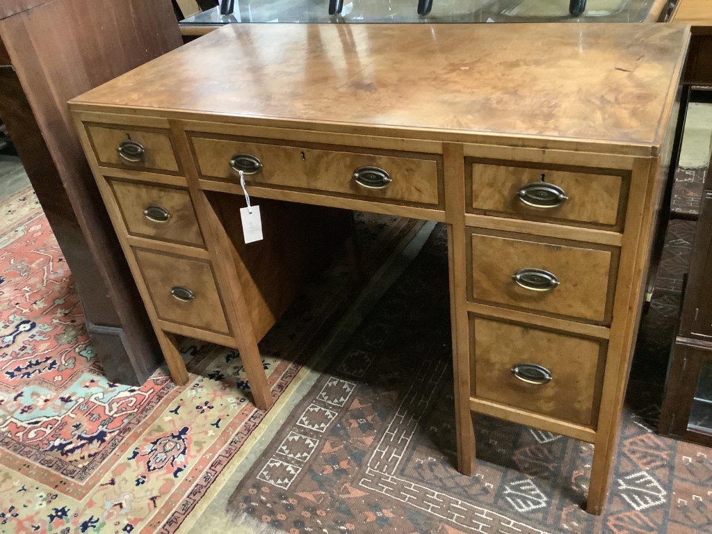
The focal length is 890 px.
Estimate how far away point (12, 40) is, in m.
1.95
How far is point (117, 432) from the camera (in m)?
2.29
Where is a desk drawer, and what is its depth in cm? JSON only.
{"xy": [327, 170], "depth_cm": 174.8}
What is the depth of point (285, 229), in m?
2.34
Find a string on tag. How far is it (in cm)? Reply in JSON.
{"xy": [245, 190], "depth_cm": 186.1}
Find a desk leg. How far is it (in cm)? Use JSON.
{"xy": [460, 305], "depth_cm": 178.7}
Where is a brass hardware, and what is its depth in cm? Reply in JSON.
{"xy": [541, 195], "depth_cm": 156.9}
